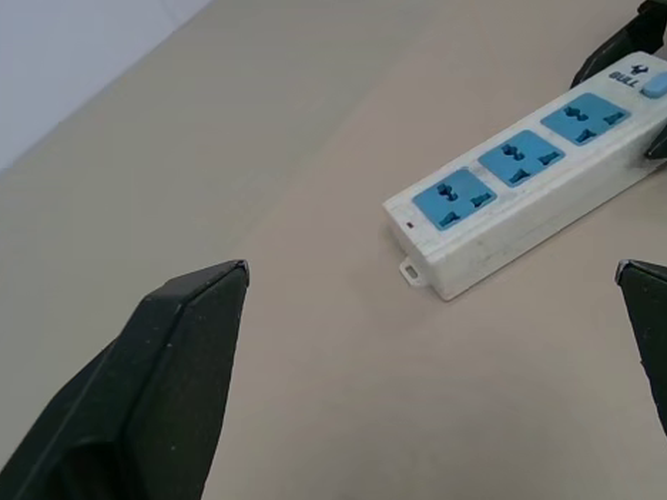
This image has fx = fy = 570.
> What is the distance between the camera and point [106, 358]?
About 6.9 cm.
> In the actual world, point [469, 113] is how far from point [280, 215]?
Roughly 14.6 cm in a straight line.
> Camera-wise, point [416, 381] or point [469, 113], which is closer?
That would be point [416, 381].
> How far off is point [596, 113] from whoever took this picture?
28.1 cm from the camera.
